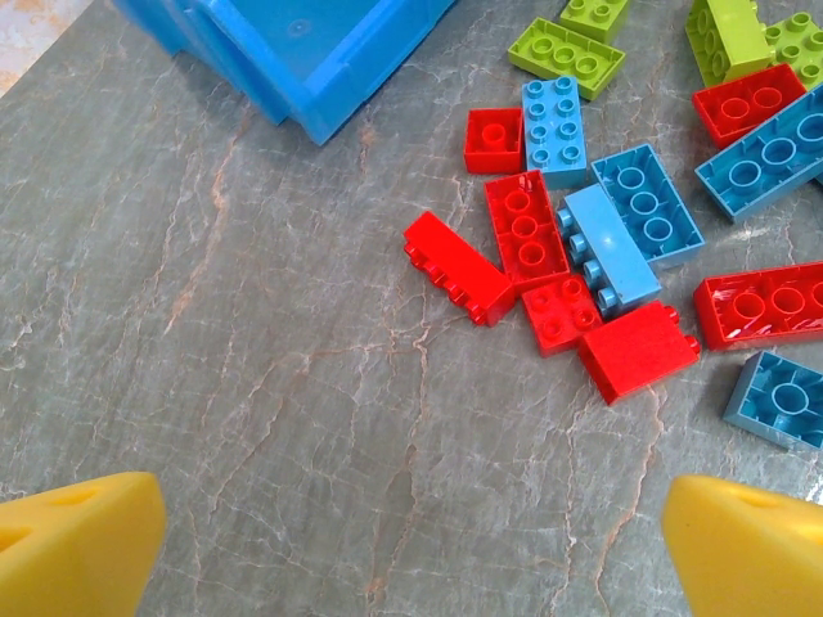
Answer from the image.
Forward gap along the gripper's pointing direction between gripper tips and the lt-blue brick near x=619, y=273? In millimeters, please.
About 153 millimeters

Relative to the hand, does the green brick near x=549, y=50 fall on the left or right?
Right

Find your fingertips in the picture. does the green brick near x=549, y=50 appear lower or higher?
Higher

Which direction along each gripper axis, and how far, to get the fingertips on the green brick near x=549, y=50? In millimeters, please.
84 millimeters to the right, 81 millimeters up, 284 millimeters forward

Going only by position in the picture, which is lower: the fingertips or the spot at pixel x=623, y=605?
The spot at pixel x=623, y=605

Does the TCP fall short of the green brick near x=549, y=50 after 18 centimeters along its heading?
Yes

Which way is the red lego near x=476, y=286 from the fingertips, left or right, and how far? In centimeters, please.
3.2 centimeters to the right

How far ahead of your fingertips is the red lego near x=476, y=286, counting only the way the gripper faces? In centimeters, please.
About 16.4 centimeters

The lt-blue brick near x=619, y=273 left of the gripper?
No

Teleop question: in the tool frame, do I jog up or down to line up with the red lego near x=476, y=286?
Down

